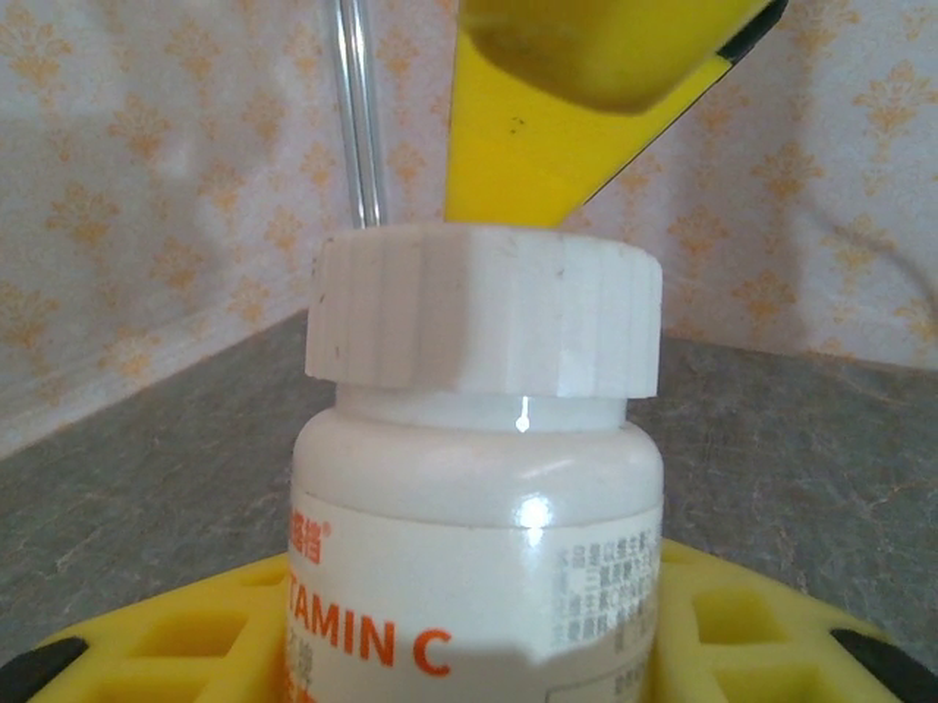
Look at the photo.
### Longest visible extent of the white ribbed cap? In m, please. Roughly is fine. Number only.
0.04

